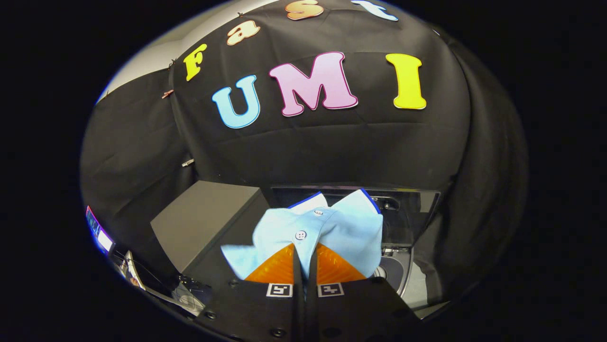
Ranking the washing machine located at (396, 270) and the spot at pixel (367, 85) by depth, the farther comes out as the spot at pixel (367, 85).
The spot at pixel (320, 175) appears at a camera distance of 87.0 cm.
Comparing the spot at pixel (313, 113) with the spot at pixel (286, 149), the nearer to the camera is the spot at pixel (313, 113).
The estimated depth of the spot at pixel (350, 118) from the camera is 63.9 cm.
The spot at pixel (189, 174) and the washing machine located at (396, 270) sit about 147.1 cm from each other.
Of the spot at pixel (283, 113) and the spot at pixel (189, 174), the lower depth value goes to the spot at pixel (283, 113).
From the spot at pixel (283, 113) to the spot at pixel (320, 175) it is 42.8 cm.
